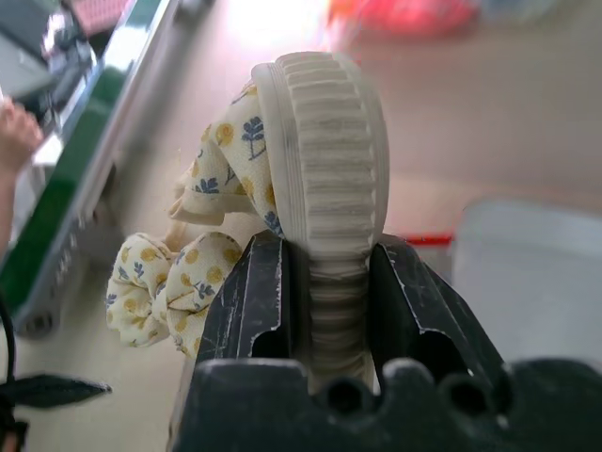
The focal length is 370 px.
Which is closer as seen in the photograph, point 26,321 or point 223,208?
point 223,208

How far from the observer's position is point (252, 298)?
0.213ft

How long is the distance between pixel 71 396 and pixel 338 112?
214 millimetres

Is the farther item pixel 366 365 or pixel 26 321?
pixel 26 321

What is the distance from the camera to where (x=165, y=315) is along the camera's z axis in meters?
0.123

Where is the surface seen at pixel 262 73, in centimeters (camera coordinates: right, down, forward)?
(-0.8, -3.5, 8.5)

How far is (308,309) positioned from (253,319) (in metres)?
0.023

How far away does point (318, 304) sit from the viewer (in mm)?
81

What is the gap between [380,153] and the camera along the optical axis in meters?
0.076

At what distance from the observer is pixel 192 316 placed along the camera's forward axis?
111 mm

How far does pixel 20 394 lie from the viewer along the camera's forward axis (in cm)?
21.1

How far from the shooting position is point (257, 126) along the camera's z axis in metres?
0.085

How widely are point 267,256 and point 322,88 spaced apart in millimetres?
37

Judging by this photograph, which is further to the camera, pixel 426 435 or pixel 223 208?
pixel 223 208

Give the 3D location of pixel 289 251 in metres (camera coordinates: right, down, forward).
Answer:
(-0.002, 0.006, 0.080)

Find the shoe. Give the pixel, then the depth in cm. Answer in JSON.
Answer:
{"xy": [324, 161], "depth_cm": 7.5}

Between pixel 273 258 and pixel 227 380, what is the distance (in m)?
0.026

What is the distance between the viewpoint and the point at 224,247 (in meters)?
0.107
